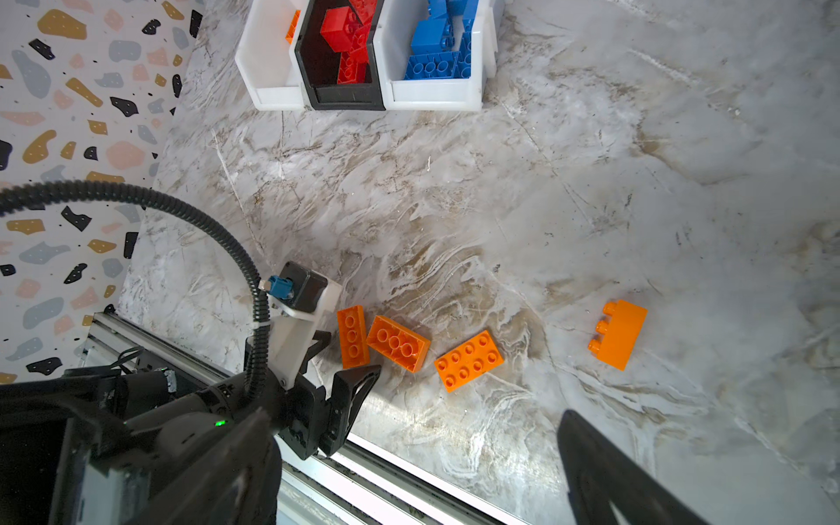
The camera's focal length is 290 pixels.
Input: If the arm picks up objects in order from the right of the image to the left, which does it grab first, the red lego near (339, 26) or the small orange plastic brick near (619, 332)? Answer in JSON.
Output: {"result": "the small orange plastic brick"}
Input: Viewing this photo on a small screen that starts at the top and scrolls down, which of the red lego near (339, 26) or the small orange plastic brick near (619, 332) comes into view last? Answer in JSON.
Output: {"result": "the small orange plastic brick"}
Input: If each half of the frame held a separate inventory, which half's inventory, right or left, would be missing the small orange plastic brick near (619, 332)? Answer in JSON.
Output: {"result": "left"}
